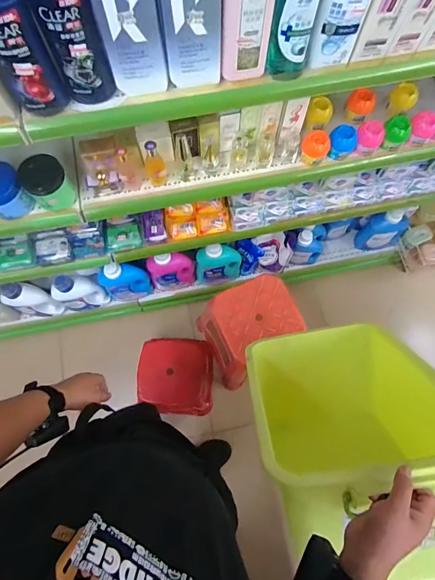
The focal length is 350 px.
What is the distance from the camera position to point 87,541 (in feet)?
0.883

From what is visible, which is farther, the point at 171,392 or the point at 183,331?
the point at 183,331

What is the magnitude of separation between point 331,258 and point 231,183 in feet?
2.832

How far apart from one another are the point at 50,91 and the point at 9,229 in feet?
1.526

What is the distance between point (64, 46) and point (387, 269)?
192.8cm

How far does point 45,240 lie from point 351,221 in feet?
4.102

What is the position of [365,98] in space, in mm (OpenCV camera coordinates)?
(385, -499, 900)

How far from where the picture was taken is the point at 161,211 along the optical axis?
112.2 cm

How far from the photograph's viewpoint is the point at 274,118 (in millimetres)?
840

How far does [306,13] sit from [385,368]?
771mm

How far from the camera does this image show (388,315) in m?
2.038

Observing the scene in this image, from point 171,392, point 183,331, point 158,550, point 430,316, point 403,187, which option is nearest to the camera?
point 158,550

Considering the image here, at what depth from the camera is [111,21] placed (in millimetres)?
470

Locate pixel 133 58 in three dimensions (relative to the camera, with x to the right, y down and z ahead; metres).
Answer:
(-0.128, -0.352, 0.527)

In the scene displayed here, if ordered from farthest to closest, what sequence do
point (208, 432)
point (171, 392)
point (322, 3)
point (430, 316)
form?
point (430, 316) > point (208, 432) > point (171, 392) > point (322, 3)

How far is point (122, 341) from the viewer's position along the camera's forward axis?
175.4cm

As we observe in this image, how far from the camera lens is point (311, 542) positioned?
452mm

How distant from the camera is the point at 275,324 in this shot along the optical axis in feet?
3.928

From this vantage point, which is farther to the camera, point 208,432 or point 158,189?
point 208,432

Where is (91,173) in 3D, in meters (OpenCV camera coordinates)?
(-0.306, -0.284, 0.842)

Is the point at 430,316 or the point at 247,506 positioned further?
the point at 430,316

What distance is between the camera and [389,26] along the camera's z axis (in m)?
0.559

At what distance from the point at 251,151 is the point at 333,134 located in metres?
0.209
